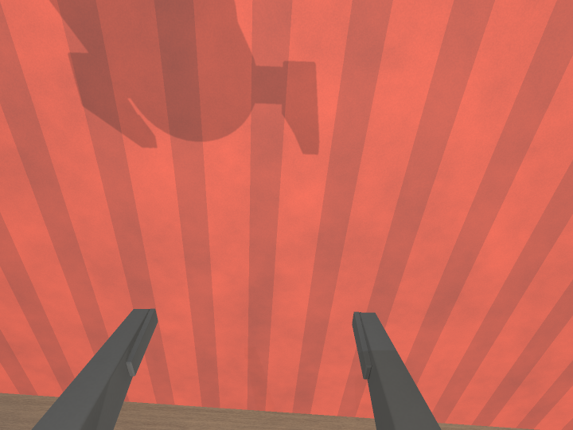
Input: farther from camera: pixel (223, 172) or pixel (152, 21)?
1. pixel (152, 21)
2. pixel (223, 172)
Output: 2. pixel (223, 172)
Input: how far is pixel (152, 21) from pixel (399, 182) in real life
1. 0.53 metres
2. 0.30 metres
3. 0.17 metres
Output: 3. 0.17 metres
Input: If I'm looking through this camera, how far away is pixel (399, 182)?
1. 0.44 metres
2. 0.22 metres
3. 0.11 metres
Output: 2. 0.22 metres
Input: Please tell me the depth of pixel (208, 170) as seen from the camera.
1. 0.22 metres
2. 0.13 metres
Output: 1. 0.22 metres
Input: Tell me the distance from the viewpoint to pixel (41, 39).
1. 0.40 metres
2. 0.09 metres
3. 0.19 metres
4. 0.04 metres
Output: 3. 0.19 metres
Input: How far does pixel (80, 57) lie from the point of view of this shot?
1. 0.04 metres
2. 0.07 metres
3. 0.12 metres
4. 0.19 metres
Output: 4. 0.19 metres
